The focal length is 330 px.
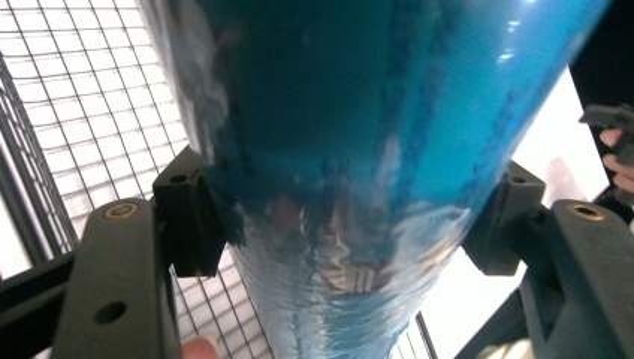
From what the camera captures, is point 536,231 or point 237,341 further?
point 237,341

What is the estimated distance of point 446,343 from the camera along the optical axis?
12.51 inches

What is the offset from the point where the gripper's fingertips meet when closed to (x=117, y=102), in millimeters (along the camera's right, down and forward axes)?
(-123, -41, 82)

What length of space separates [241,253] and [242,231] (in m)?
0.012

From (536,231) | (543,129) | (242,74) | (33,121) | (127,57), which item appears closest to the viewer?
(242,74)

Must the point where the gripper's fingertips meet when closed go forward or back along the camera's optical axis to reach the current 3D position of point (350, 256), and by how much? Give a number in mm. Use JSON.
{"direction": "back", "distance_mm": 40}

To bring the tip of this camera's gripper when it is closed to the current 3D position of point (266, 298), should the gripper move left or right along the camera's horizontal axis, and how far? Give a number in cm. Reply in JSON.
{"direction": "left", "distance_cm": 1.9}

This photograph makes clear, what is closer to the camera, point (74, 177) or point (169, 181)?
point (169, 181)

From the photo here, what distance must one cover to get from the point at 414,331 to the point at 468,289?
0.304 ft

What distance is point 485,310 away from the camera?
1.183ft

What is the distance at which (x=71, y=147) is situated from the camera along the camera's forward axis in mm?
175

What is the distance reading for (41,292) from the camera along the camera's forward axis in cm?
6.7

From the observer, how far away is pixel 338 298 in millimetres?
79

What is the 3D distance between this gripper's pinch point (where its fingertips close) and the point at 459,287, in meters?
0.300

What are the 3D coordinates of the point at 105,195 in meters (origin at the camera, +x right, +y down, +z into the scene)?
(-0.118, 0.009, 0.179)

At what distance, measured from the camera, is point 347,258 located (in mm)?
68

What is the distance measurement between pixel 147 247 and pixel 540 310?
0.085m

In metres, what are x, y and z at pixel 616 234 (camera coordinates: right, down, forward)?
(0.062, 0.011, 0.067)

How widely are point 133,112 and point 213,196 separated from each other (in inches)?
6.02

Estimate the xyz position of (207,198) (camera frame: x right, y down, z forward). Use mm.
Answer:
(-28, 5, 83)

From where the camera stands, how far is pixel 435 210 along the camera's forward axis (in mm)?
62

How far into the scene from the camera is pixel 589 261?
60 millimetres

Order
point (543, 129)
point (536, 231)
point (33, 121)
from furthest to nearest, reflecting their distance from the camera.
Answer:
1. point (543, 129)
2. point (33, 121)
3. point (536, 231)

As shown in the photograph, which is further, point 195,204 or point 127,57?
point 127,57

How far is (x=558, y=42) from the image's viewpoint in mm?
43

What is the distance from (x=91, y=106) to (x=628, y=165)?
0.512 metres

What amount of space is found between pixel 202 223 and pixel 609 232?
92 millimetres
